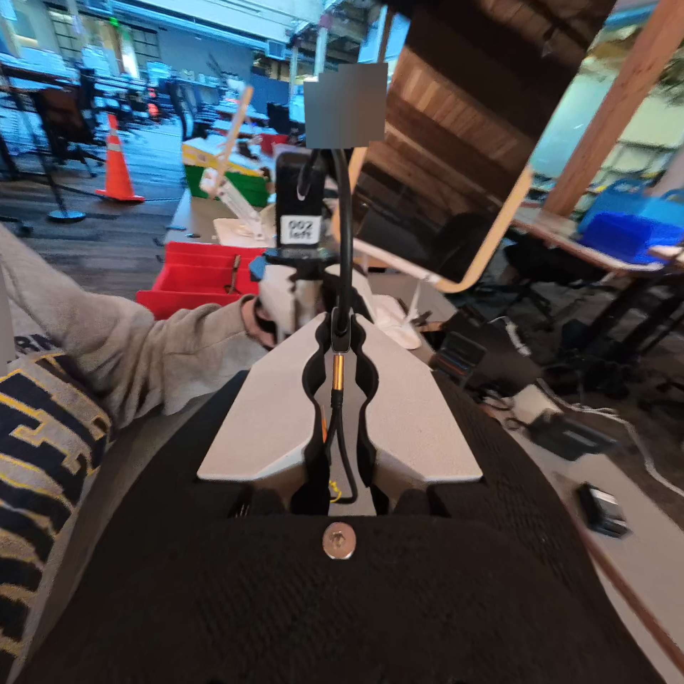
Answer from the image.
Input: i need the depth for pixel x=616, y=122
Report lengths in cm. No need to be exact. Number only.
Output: 204
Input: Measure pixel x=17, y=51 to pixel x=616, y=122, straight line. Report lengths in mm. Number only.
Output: 7334
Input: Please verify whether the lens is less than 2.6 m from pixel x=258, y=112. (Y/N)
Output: N
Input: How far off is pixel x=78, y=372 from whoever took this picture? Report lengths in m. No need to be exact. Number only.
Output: 0.29
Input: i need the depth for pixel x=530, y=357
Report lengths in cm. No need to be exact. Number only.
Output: 193
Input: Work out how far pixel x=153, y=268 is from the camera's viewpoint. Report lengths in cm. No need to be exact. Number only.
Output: 205
